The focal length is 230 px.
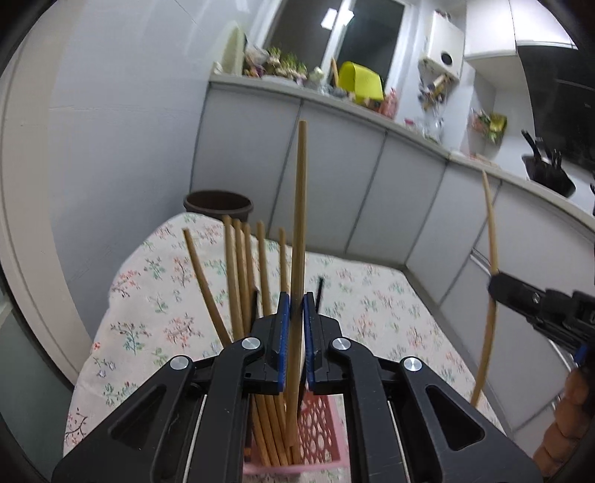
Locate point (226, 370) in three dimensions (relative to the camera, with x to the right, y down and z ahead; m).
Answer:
(-0.023, 0.042, 0.065)

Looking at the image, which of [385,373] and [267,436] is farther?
[267,436]

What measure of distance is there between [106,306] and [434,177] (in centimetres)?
141.0

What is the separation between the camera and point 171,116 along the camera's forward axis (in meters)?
0.543

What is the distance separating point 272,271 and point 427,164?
0.982 m

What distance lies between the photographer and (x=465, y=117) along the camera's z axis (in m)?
1.051

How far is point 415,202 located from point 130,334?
121.5 centimetres

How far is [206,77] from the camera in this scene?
679mm

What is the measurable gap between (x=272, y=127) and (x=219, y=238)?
0.614 meters

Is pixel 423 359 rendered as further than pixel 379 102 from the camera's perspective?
No

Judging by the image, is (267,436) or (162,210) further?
(162,210)

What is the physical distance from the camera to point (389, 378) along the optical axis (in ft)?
0.207

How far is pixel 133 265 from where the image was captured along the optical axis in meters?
0.291

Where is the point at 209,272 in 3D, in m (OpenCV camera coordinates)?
(-0.157, 0.052, 0.385)

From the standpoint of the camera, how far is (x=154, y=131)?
1.579ft

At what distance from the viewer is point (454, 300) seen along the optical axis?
0.821 metres

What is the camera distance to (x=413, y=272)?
3.780ft
